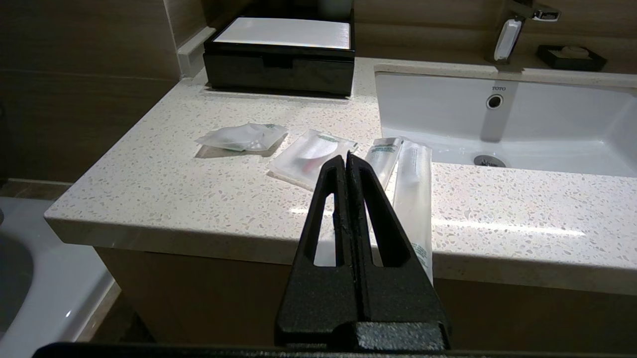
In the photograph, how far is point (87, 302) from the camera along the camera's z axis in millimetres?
463

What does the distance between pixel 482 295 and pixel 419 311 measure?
0.899 feet

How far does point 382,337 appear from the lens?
0.211 feet

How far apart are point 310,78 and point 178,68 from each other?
23.6cm

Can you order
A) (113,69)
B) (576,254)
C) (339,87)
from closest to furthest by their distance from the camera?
(576,254) < (339,87) < (113,69)

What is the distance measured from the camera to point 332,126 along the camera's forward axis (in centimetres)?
41.9

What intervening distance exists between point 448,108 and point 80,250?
681mm

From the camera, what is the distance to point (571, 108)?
1.898ft

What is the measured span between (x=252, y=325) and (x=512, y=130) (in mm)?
566

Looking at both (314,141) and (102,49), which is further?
(102,49)

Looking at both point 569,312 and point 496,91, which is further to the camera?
point 496,91

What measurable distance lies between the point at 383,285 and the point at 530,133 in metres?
0.665

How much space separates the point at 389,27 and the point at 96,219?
0.598 meters

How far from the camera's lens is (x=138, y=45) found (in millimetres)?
525

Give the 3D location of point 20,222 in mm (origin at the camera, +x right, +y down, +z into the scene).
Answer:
(-535, 72, 576)

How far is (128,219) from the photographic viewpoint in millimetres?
287

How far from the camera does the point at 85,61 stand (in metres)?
0.553

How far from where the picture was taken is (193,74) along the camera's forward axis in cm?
54.2

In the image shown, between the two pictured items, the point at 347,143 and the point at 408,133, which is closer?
the point at 347,143

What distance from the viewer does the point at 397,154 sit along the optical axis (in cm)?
36.1

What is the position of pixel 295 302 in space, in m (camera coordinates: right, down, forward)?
(-0.006, 0.028, 0.075)

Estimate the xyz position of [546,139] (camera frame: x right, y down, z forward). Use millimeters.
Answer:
(428, -79, 610)

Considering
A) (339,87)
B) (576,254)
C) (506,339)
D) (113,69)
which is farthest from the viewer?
(113,69)
